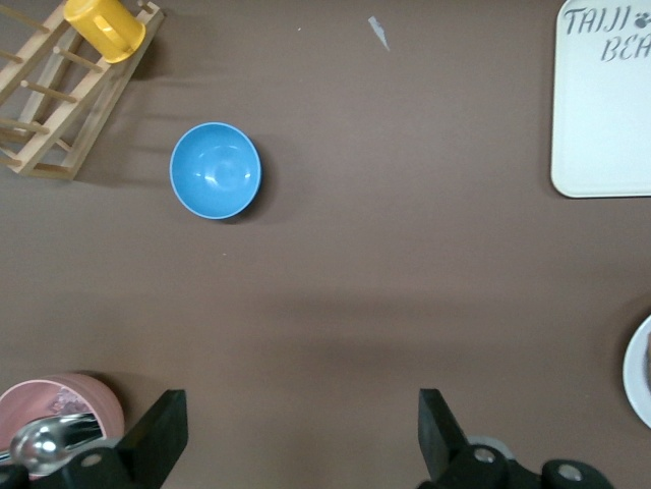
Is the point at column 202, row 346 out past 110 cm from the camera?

No.

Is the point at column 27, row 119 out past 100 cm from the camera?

No.

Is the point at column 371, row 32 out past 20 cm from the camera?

Yes.

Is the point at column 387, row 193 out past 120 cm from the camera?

No.

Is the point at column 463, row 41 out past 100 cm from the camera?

No.

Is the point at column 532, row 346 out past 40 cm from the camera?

Yes.

